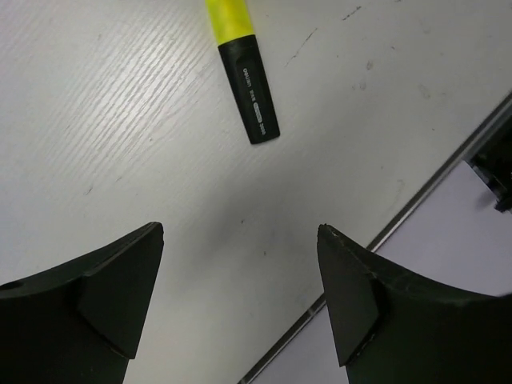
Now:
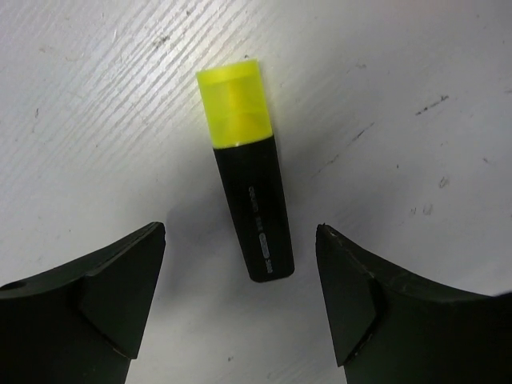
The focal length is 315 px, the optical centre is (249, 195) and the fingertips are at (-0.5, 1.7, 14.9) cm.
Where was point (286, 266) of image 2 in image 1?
[273, 128]
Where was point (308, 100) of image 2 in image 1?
[273, 14]
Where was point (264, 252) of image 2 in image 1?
[258, 117]
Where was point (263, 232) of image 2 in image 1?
[256, 101]
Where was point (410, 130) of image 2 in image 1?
[340, 30]
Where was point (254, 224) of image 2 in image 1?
[248, 95]
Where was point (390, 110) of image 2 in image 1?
[326, 18]
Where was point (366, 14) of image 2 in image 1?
out of view
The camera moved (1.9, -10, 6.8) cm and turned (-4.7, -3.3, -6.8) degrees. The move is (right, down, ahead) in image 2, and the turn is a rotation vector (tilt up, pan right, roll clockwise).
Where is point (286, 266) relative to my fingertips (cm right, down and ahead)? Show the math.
Match in image 1: (273, 128)
Lens distortion: small
Corrected for the turn = (273, 128) rotated by (4.7, 3.3, 6.8) degrees = (302, 104)
Disparity in y = 104 - 266 = -162 px
Pixels from centre = 104 - 195 = -91 px
Depth = (focal length * move down - pixels from centre * move ahead) / disparity = (315 * (-10) - (-91) * 6.8) / (-162) = (-3150 - (-618.8)) / (-162) = -2531.2 / (-162) = 15.6 cm
Right of the camera = (x - centre x) * depth / focal length = (286 - 249) * 15.6 / 315 = 1.8 cm
Down from the camera = (y - centre y) * depth / focal length = (266 - 195) * 15.6 / 315 = 3.5 cm
From the fingertips = (right, down, depth) - fingertips = (1.8, 3.5, 15.6) - (-0.5, 1.7, 14.9) = (2.3, 1.8, 0.7) cm
If I closed now, would that point be between the fingertips? maybe
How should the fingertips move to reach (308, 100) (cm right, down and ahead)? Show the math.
Match in image 1: (273, 14)
Lens distortion: small
Corrected for the turn = (273, 14) rotated by (4.7, 3.3, 6.8) degrees = (317, -18)
Disparity in y = -18 - 100 = -118 px
Pixels from centre = -18 - 195 = -213 px
Depth = (focal length * move down - pixels from centre * move ahead) / disparity = (315 * (-10) - (-213) * 6.8) / (-118) = (-3150 - (-1448.4)) / (-118) = -1701.6 / (-118) = 14.4 cm
Right of the camera = (x - centre x) * depth / focal length = (308 - 249) * 14.4 / 315 = 2.7 cm
Down from the camera = (y - centre y) * depth / focal length = (100 - 195) * 14.4 / 315 = -4.3 cm
From the fingertips = (right, down, depth) - fingertips = (2.7, -4.3, 14.4) - (-0.5, 1.7, 14.9) = (3.2, -6.0, -0.5) cm
If I closed now, would that point be between the fingertips? no
